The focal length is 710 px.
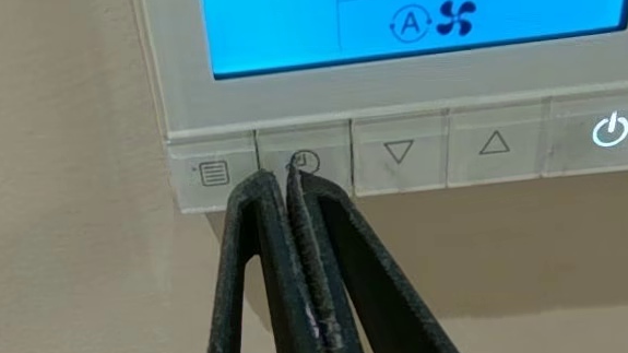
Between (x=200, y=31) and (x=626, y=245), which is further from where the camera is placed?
(x=626, y=245)

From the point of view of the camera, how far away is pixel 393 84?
0.376 feet

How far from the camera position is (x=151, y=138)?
0.428 ft

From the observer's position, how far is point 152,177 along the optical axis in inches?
5.29

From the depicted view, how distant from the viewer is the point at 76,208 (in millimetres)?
136

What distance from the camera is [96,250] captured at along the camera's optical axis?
14.1cm

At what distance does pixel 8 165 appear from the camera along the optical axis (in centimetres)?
13.0

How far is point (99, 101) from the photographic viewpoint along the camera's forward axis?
4.97 inches

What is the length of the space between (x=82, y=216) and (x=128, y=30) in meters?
0.040

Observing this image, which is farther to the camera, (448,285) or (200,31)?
(448,285)

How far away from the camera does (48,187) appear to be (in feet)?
0.436

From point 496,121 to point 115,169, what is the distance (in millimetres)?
69

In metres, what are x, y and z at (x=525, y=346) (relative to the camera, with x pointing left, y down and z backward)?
(-0.046, 0.038, -0.161)

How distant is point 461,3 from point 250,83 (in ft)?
0.108

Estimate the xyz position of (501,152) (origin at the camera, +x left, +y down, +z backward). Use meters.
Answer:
(-0.029, -0.004, -0.120)

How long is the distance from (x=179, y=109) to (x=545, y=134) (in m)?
0.058

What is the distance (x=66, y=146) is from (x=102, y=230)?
1.9 cm

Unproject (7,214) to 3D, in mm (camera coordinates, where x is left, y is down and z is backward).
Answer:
(62, 8, -135)

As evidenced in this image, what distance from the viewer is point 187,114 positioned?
0.113 meters

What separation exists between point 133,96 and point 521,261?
0.278 ft
